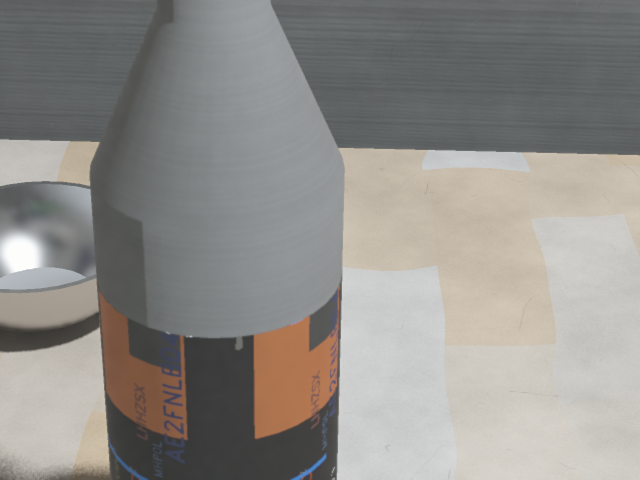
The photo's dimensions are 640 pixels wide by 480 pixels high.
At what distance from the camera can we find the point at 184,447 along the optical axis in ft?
1.527

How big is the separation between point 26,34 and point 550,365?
48.7 cm

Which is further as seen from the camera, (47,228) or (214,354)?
(47,228)

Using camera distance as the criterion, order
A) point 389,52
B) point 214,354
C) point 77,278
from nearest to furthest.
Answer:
point 214,354, point 77,278, point 389,52

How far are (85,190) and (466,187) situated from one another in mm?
213

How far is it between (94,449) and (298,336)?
0.210 metres

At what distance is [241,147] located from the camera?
42.3cm

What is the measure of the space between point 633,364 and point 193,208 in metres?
0.330

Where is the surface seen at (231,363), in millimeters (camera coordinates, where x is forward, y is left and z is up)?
(448, 26, -36)

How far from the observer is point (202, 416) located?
0.458 m

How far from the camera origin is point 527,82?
1033 mm

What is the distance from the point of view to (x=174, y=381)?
0.454 m

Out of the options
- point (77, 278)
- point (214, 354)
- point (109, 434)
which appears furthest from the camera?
point (77, 278)

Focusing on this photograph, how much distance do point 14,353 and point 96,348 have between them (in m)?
0.037

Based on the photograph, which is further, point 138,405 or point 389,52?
point 389,52

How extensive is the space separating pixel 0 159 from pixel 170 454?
42.4 centimetres

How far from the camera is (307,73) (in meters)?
1.033

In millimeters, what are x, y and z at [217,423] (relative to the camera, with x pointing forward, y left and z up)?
(459, 31, -55)

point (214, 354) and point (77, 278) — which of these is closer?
point (214, 354)

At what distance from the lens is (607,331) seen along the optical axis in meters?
0.717

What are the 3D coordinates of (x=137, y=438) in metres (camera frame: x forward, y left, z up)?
(0.473, 0.056, -0.061)

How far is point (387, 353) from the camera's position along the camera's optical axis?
2.294 feet

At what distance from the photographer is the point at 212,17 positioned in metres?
0.416
